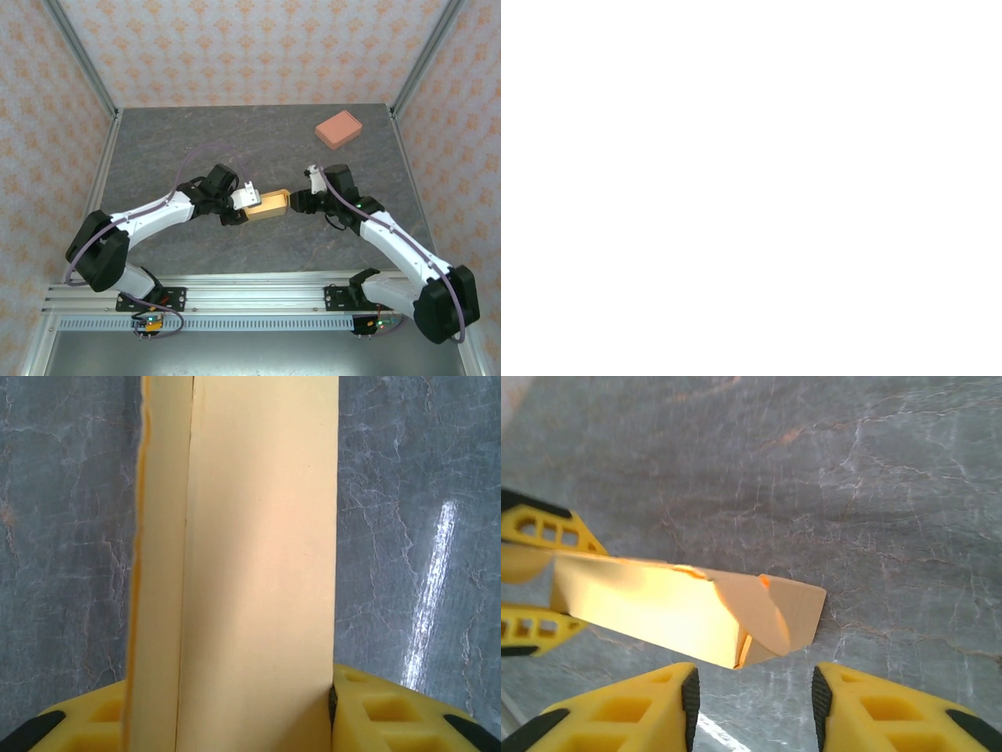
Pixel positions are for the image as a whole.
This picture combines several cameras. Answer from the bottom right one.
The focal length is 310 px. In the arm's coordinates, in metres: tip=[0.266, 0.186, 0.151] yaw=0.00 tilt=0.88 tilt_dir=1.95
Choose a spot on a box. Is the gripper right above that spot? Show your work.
Box: at (657, 607)
Spot straight below the gripper: (835, 673)
Offset right in the picture: about -0.065 m
Offset up in the picture: about 0.031 m
Picture right, in the arm's axes = (cos(yaw), sin(yaw)) = (cos(0.00), sin(0.00)) = (1.000, 0.000)
Picture up, in the arm's axes = (-sin(yaw), cos(yaw)) = (0.000, 1.000)
Move = offset right * picture right + offset up * picture up = -0.065 * (1.000, 0.000) + 0.031 * (0.000, 1.000) = (-0.065, 0.031) m
Target = tip + move = (0.266, 0.186) + (-0.065, 0.031) = (0.201, 0.217) m
Distance to move = sqrt((-0.065)^2 + 0.031^2) = 0.072 m
Lined up (within 0.02 m)? 0.072 >= 0.02, so no
